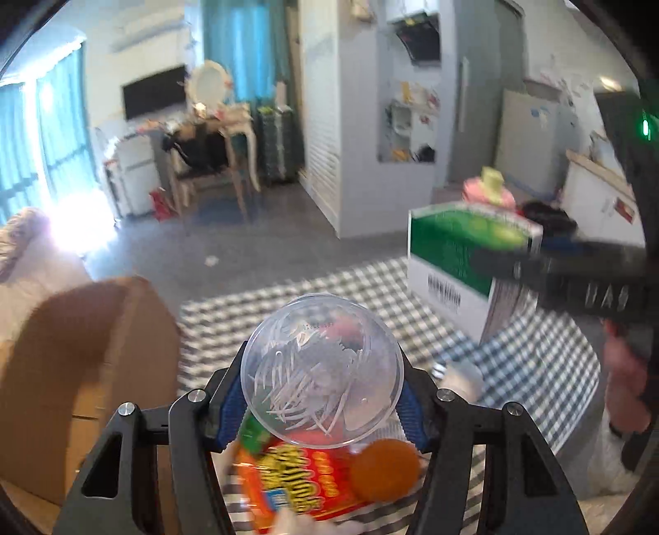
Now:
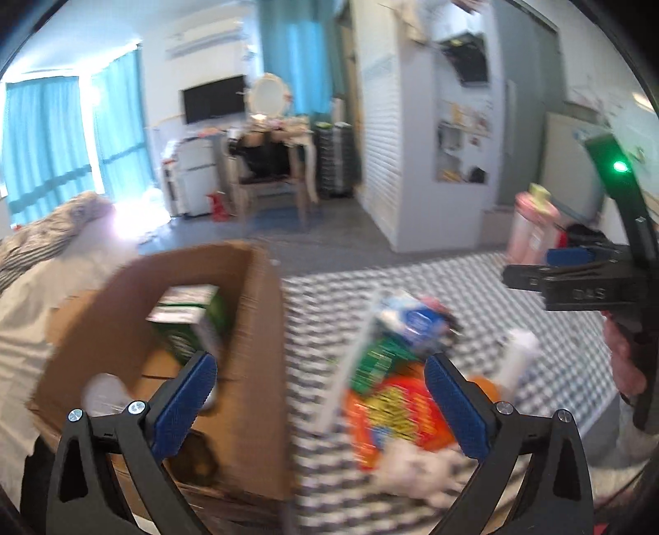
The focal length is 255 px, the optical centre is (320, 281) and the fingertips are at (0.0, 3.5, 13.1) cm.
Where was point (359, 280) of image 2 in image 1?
[262, 300]
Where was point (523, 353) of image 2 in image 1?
[465, 387]
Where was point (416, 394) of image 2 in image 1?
[316, 451]
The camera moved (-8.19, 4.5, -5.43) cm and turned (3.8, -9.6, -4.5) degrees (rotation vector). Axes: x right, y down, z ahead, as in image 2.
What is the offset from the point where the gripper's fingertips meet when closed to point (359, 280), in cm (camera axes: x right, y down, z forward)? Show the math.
In image 1: (262, 300)
Lens distortion: small
Corrected for the turn = (262, 300) rotated by (-3.8, 9.6, 4.5) degrees = (303, 314)
Parallax in x = 303 - 359 = -56 px
Pixels from centre = 303 - 320 = -17 px
Depth = (focal length × move right - pixels from centre × move ahead) / parallax = (255 × (-8.19) - (-17) × (-5.43)) / (-56) = (-2088.45 - 92.31) / (-56) = -2180.76 / (-56) = 38.9 cm
Right of the camera ≈ 6.1 cm
Down from the camera ≈ -0.3 cm
From the fingertips = (right, down, depth) - fingertips = (6.1, -0.3, 38.9) - (0.0, 3.5, 13.1) = (6.1, -3.8, 25.8) cm
Between the fingers? no
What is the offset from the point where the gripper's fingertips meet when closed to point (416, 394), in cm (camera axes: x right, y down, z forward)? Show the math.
In image 1: (316, 451)
Lens distortion: too large to triangulate
Depth ≈ 22.6 cm
Right of the camera ≈ 9.7 cm
Down from the camera ≈ 11.3 cm
From the fingertips = (right, down, depth) - fingertips = (9.7, 11.3, 22.6) - (0.0, 3.5, 13.1) = (9.7, 7.8, 9.5) cm
Between the fingers? no
